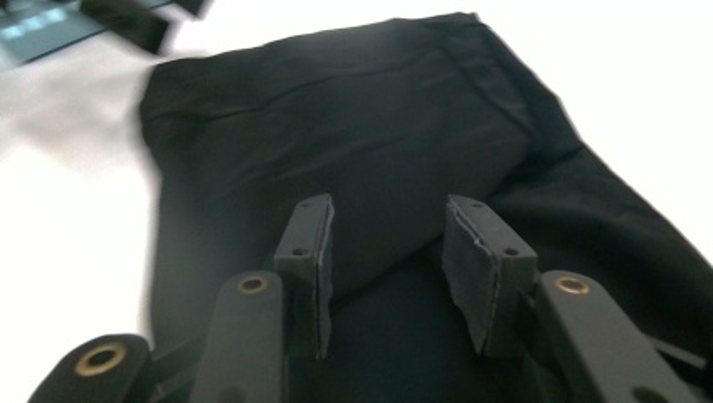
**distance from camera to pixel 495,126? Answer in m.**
approximately 0.196 meters

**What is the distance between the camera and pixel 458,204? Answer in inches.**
approximately 4.0 inches

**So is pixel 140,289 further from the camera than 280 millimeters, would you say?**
no

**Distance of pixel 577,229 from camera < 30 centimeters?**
yes

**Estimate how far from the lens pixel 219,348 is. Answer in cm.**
approximately 5.4 centimeters

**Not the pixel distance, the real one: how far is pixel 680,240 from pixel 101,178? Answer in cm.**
approximately 27.9 centimeters

